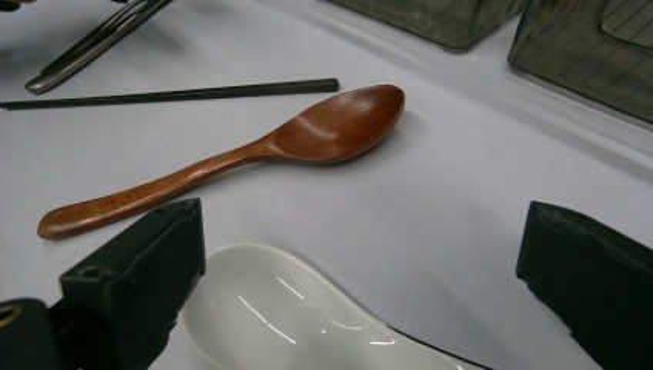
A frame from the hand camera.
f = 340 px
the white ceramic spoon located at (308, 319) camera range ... 11 cm
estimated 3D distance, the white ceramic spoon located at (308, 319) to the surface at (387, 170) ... 8 cm
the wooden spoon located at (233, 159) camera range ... 16 cm
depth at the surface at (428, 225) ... 14 cm
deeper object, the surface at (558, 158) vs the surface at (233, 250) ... the surface at (558, 158)
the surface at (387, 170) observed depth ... 16 cm
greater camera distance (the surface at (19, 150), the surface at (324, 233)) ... the surface at (19, 150)
